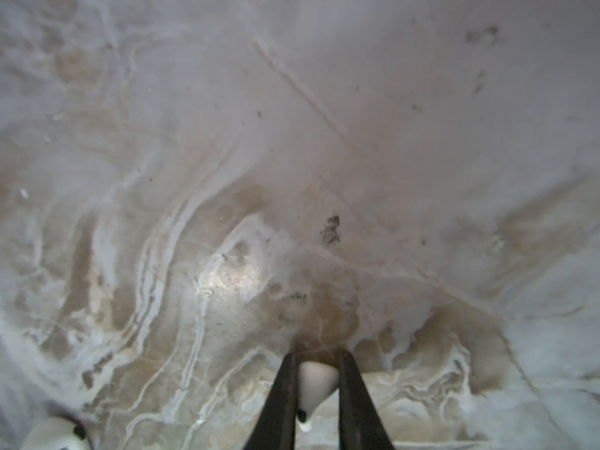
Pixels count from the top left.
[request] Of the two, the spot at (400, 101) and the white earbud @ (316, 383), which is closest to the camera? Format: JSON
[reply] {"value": "spot at (400, 101)"}
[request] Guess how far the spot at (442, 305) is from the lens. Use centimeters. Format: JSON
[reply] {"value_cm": 8.2}
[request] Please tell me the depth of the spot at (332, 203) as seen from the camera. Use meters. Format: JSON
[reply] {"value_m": 0.074}
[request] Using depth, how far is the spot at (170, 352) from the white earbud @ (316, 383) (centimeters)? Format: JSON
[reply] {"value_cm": 5.8}
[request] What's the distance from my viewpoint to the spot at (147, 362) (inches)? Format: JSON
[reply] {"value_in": 4.2}
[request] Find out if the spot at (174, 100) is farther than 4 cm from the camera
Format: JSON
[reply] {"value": true}
